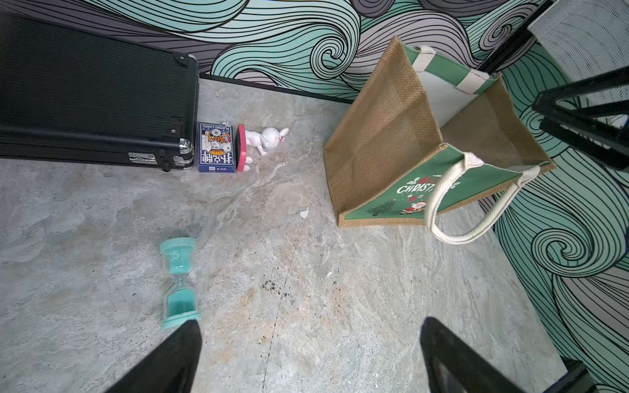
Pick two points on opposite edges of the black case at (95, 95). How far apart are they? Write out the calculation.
Real size ≈ 20.1 cm
Edges: (90, 162), (101, 35)
Size in the image = √((101 − 90)² + (162 − 35)²) = 127 px
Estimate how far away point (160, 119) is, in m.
0.329
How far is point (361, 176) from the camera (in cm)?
37.7
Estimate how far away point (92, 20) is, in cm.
38.4
